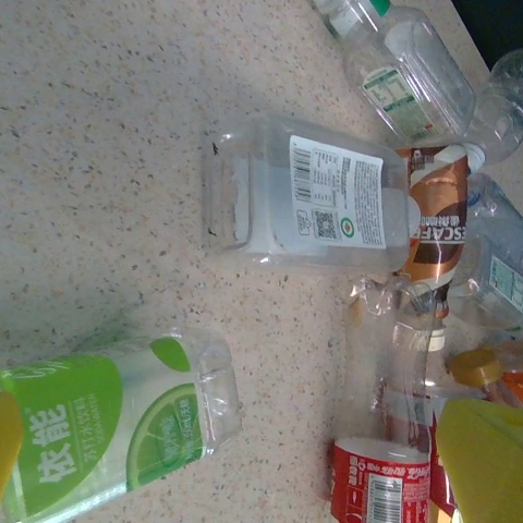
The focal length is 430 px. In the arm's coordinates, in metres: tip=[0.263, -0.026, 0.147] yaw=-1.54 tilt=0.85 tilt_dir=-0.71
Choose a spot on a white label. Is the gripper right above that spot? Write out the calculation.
White label: at (309, 196)
Going straight down, the gripper lands at: (91, 370)
Error right in the image ≈ 0.120 m
Error up in the image ≈ 0.086 m
Image right, in the arm's axes = (cos(yaw), sin(yaw)) = (cos(-1.54), sin(-1.54)) = (0.031, -1.000)
Image up, in the arm's axes = (-sin(yaw), cos(yaw)) = (1.000, 0.031)
Move = error right · image right + error up · image up = 0.120 · (0.031, -1.000) + 0.086 · (1.000, 0.031) = (0.090, -0.117) m
Goal = tip + move = (0.263, -0.026) + (0.090, -0.117) = (0.353, -0.143) m
Distance to move = √(0.090² + (-0.117)²) = 0.148 m
Lined up (within 0.02 m)? 0.148 ≥ 0.02, so no
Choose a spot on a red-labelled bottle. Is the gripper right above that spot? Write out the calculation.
Red-labelled bottle: at (380, 479)
Going straight down, the gripper lands at: (91, 370)
Error right in the image ≈ 0.180 m
Error up in the image ≈ -0.081 m
Image right, in the arm's axes = (cos(yaw), sin(yaw)) = (cos(-1.54), sin(-1.54)) = (0.031, -1.000)
Image up, in the arm's axes = (-sin(yaw), cos(yaw)) = (1.000, 0.031)
Move = error right · image right + error up · image up = 0.180 · (0.031, -1.000) + (-0.081) · (1.000, 0.031) = (-0.075, -0.183) m
Goal = tip + move = (0.263, -0.026) + (-0.075, -0.183) = (0.188, -0.209) m
Distance to move = √((-0.075)² + (-0.183)²) = 0.198 m
Lined up (within 0.02 m)? 0.198 ≥ 0.02, so no
